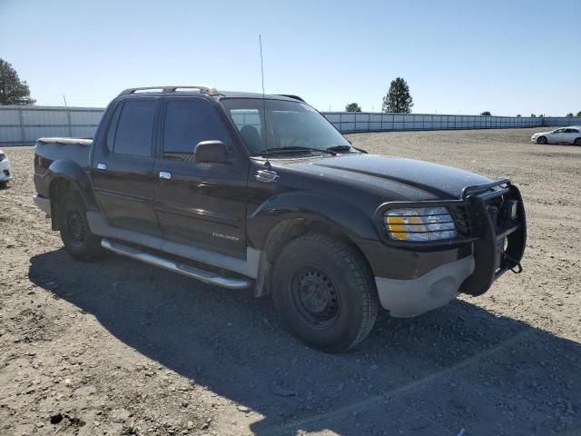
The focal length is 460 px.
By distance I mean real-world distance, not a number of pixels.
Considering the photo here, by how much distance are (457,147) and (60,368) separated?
26.3 m

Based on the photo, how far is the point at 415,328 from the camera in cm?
395

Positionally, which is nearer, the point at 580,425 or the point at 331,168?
the point at 580,425

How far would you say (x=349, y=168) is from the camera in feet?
11.9

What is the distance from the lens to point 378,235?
3053 millimetres

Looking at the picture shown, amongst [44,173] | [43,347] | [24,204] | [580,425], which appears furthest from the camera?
[24,204]

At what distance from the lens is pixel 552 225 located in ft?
24.1

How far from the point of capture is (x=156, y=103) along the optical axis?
183 inches

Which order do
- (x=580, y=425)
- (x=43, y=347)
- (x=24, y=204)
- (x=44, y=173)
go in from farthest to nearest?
(x=24, y=204) → (x=44, y=173) → (x=43, y=347) → (x=580, y=425)

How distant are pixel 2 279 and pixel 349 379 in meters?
3.96

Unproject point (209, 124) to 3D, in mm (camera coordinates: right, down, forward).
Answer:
(-726, -831, 4137)

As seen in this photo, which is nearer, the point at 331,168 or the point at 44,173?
the point at 331,168

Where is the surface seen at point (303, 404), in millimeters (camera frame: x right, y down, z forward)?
(84, 1184, 2939)

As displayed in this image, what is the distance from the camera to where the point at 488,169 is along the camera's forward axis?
1475 centimetres

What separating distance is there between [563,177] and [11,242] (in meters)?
13.7

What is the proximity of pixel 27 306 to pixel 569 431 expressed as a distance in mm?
4385

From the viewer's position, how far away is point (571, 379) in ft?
10.6

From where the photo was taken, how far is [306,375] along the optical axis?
3254 millimetres

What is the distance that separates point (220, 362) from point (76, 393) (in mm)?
964

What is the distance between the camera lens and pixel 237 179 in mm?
3803

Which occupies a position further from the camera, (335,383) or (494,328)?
(494,328)

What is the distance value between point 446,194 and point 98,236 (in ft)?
13.3

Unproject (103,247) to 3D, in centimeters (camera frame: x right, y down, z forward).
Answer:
(-209, 33, 519)
